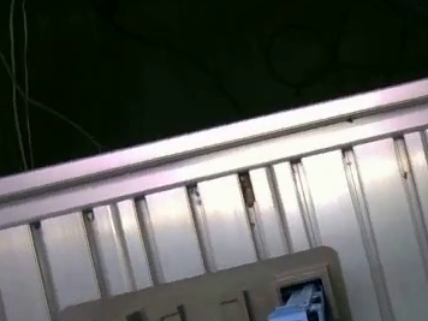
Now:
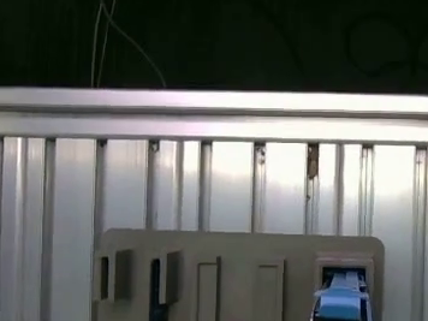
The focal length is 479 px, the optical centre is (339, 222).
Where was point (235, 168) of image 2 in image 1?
[174, 216]
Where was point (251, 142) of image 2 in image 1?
[183, 186]
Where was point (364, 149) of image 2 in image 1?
[293, 165]
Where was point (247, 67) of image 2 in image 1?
[176, 110]
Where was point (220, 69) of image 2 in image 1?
[150, 118]
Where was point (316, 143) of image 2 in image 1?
[246, 171]
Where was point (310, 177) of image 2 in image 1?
[249, 204]
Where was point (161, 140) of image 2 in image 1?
[94, 207]
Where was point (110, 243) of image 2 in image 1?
out of view
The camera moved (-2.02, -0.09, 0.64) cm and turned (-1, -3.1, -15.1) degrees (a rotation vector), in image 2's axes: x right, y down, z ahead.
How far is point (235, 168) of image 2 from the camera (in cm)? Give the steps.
In image 1: (174, 216)
Lens distortion: small
Without the rotation = (174, 216) rotated by (1, 3.1, 15.1) degrees = (210, 169)
Disparity in x = 210 − 235 = -25 px
Pixels from centre = 210 − 339 = -129 px
Depth = (focal length × move right − pixels from centre × move ahead) / disparity = (479 × (-2.02) − (-129) × 0.64) / (-25) = (-967.58 − (-82.56)) / (-25) = -885.02 / (-25) = 35.4 cm
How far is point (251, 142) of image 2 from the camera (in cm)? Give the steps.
In image 1: (183, 186)
Lens distortion: small
Without the rotation = (183, 186) rotated by (1, 3.1, 15.1) degrees = (226, 143)
Disparity in x = 226 − 251 = -25 px
Pixels from centre = 226 − 339 = -113 px
Depth = (focal length × move right − pixels from centre × move ahead) / disparity = (479 × (-2.02) − (-113) × 0.64) / (-25) = (-967.58 − (-72.32)) / (-25) = -895.26 / (-25) = 35.8 cm
